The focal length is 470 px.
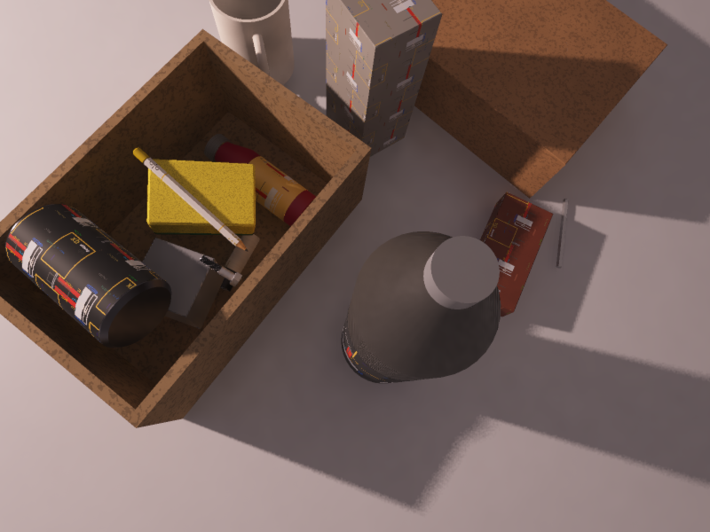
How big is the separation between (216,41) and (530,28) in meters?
0.33

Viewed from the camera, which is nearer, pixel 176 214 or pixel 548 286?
pixel 176 214

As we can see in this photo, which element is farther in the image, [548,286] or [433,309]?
[548,286]

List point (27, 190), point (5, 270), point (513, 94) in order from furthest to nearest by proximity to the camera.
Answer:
point (27, 190) → point (513, 94) → point (5, 270)

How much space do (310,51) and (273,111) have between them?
163 millimetres

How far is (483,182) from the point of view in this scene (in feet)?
1.83

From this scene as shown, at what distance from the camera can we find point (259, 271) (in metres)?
0.39

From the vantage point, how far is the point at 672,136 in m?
0.59

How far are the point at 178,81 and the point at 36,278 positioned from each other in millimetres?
219

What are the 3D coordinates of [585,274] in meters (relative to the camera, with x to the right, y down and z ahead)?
(0.261, 0.010, 0.537)

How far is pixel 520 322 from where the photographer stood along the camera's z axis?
518 mm

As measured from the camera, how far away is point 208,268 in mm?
432

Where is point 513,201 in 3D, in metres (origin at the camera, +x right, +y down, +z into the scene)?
(0.173, -0.070, 0.516)

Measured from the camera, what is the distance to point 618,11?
1.722 ft

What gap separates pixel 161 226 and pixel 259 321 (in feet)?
0.44

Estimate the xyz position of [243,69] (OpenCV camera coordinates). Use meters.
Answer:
(-0.104, -0.183, 0.441)

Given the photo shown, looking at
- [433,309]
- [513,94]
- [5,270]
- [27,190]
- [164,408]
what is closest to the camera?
[433,309]

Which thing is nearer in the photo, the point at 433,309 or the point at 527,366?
the point at 433,309

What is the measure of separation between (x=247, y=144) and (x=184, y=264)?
187 mm

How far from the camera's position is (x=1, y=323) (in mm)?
486

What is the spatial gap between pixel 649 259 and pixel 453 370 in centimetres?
40.4

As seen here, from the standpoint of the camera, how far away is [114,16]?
58.7cm

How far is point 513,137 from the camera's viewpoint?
1.629 ft
